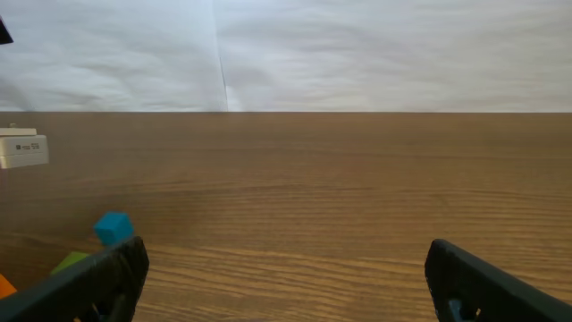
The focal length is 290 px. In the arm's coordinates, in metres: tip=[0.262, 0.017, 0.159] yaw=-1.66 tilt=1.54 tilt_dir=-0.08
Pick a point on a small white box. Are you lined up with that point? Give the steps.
Small white box: pixel (21, 149)
Going straight down, the gripper lands: below the image
Error right in the image ≈ -0.206 m
Error up in the image ≈ 0.122 m
Image right, in the arm's axes = (cos(yaw), sin(yaw)) = (cos(-1.66), sin(-1.66)) = (-0.089, -0.996)
Image up, in the arm's axes = (-sin(yaw), cos(yaw)) = (0.996, -0.089)
Move = error right × image right + error up × image up = -0.206 × (-0.089, -0.996) + 0.122 × (0.996, -0.089) = (0.140, 0.194) m
Target = tip + move = (0.262, 0.017) + (0.140, 0.194) = (0.402, 0.211) m
Length of the move = √(0.140² + 0.194²) = 0.239 m
Lined up (within 0.02 m)? 0.239 ≥ 0.02, so no
